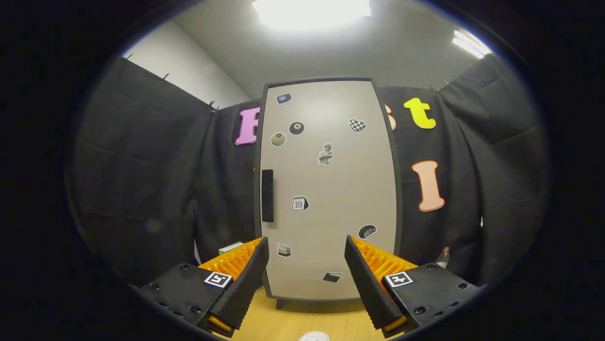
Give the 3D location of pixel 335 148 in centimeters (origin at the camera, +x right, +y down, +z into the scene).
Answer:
(8.3, -6.3, 39.8)

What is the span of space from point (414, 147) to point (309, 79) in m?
0.723

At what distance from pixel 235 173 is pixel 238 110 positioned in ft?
1.917

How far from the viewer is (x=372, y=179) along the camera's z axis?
0.363 meters

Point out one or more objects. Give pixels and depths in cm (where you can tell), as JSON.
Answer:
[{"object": "wooden floor", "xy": [306, 322]}, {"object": "shoe cabinet", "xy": [331, 189], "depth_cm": 37.9}, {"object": "black cloth wall", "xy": [153, 179]}, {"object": "small bottle", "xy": [443, 256]}, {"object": "dark vertical handle", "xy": [267, 196], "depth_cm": 38.9}]

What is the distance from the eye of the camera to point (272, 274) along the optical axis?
362mm

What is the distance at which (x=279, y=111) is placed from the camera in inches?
18.02

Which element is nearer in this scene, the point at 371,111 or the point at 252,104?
the point at 371,111

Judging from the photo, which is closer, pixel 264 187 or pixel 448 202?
pixel 264 187

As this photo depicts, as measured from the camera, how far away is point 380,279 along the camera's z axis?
0.227 ft

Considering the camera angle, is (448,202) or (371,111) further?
(448,202)

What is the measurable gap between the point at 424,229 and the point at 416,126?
710 mm

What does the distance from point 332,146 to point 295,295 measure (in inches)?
19.72

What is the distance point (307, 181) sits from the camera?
39.5cm

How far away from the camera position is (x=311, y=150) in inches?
16.11

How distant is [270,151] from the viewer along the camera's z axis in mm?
432

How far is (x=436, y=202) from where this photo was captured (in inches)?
25.65

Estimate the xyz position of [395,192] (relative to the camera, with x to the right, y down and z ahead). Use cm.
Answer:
(22.7, 5.9, 34.4)
